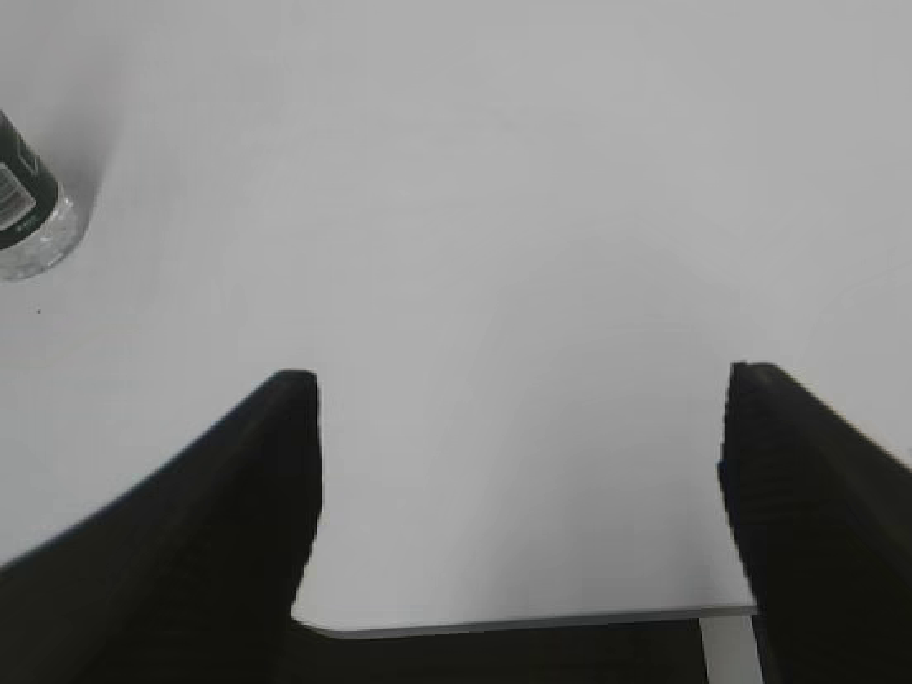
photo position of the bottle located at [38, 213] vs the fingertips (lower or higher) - higher
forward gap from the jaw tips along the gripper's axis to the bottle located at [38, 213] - 11.1 inches
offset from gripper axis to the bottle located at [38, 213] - 9.2 inches left, 2.9 inches down
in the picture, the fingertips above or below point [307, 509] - above
